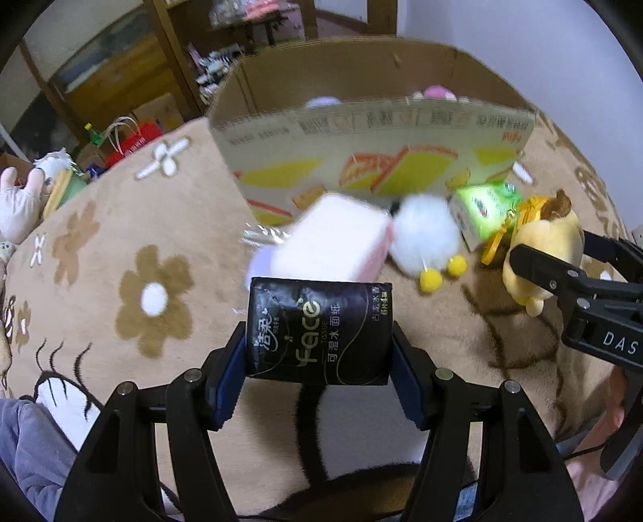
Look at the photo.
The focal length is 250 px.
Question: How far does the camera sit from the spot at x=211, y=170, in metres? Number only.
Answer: 0.256

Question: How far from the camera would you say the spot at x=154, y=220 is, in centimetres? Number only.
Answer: 23.9

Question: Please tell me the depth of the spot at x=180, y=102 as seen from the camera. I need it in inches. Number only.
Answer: 36.3

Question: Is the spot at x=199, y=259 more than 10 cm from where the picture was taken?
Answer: yes

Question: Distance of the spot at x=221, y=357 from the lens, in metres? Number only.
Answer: 0.083

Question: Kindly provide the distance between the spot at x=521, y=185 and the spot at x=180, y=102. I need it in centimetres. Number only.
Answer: 138.6

